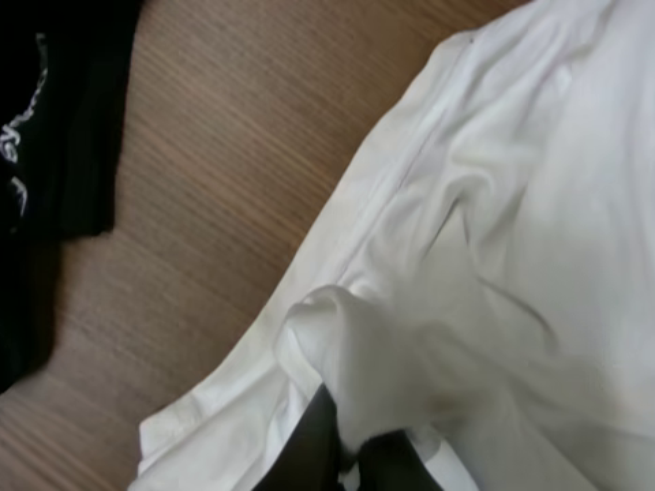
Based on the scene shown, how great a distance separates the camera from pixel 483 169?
0.501 feet

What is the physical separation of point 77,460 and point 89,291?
0.240ft

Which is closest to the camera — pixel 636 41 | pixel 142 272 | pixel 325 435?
pixel 325 435

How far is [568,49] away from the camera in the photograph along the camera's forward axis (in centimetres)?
14.8

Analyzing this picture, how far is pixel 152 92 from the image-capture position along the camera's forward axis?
174mm

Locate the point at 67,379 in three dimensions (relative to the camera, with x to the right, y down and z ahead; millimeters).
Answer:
(-107, 55, 188)

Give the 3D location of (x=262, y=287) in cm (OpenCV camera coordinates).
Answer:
(-2.6, 1.7, 17.8)

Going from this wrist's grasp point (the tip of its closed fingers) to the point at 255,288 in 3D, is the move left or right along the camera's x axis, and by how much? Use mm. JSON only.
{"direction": "left", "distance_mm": 33}

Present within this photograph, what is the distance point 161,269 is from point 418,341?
0.10 metres

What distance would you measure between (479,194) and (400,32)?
6.9cm

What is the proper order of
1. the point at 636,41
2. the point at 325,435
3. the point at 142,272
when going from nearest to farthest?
1. the point at 325,435
2. the point at 636,41
3. the point at 142,272

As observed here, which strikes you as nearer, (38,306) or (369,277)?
(369,277)

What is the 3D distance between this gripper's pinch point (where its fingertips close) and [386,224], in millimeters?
79

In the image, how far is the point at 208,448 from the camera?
16.8cm

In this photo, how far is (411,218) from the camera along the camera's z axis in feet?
0.52

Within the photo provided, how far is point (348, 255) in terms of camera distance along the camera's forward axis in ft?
0.53

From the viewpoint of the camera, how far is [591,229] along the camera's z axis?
0.15 m

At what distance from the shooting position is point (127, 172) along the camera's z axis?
178mm

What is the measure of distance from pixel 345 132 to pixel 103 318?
123 millimetres

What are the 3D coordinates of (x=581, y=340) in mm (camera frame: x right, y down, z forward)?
(94, 35, 157)

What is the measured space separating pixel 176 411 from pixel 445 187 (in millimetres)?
137

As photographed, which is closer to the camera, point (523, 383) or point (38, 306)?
point (523, 383)

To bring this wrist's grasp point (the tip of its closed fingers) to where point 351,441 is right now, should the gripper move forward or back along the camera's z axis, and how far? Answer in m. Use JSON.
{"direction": "back", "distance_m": 0.025}

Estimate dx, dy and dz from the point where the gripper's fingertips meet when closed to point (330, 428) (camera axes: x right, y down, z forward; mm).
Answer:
(-4, -4, -23)

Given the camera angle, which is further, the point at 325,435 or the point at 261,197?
the point at 261,197

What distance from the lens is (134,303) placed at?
7.20 inches
